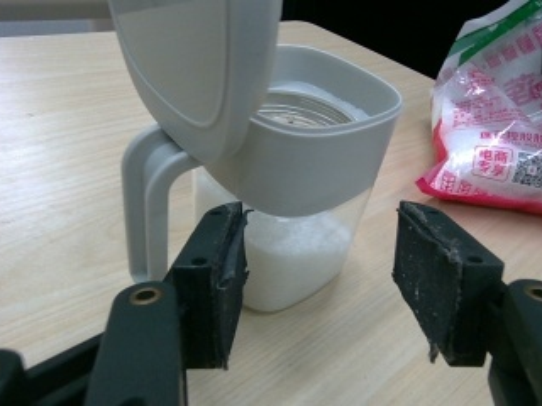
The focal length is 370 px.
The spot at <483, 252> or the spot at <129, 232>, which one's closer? The spot at <483, 252>.
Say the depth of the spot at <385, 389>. Around 16.0 cm.
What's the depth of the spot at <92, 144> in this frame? Around 27.5 cm.
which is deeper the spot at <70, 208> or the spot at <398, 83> The spot at <398, 83>.
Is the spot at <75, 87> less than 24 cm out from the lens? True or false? False.
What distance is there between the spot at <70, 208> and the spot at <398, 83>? Around 39.9 cm.
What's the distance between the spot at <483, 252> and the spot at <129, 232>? Around 12.2 cm.
